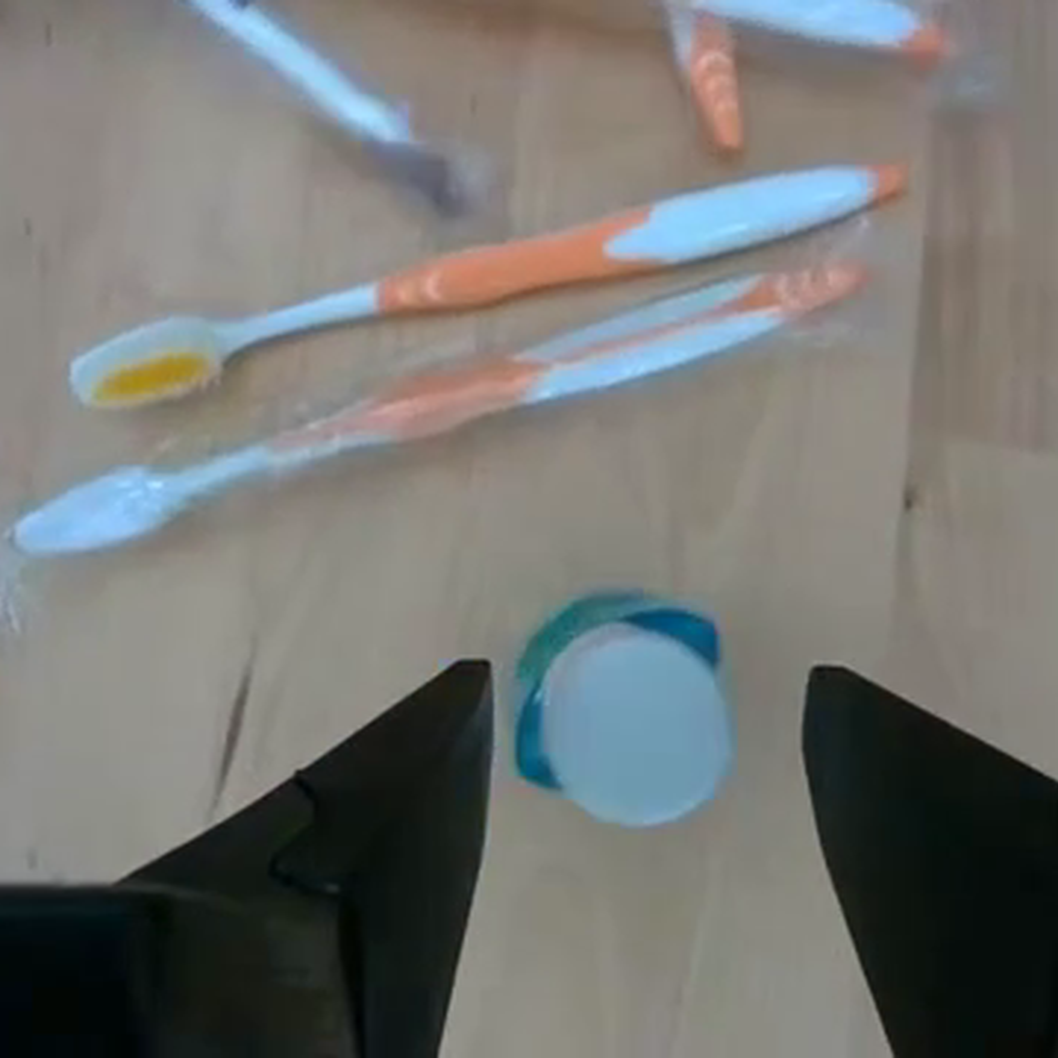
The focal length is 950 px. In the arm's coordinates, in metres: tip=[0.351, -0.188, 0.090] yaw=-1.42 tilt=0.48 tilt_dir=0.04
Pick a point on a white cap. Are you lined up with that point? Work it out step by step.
White cap: at (621, 715)
Going straight down, the gripper lands at: (641, 703)
Gap right in the picture: about -0.002 m
Gap up in the picture: about -0.002 m
Picture right, in the arm's axes = (cos(yaw), sin(yaw)) = (cos(-1.42), sin(-1.42)) = (0.150, -0.989)
Picture up, in the arm's axes = (-sin(yaw), cos(yaw)) = (0.989, 0.150)
Move = gap right * picture right + gap up * picture up = -0.002 * (0.150, -0.989) + (-0.002) * (0.989, 0.150) = (-0.002, 0.002) m
Target = tip + move = (0.351, -0.188) + (-0.002, 0.002) = (0.349, -0.186) m
Distance to move = sqrt((-0.002)^2 + 0.002^2) = 0.003 m
Lined up (within 0.02 m)? 0.003 < 0.02, so yes
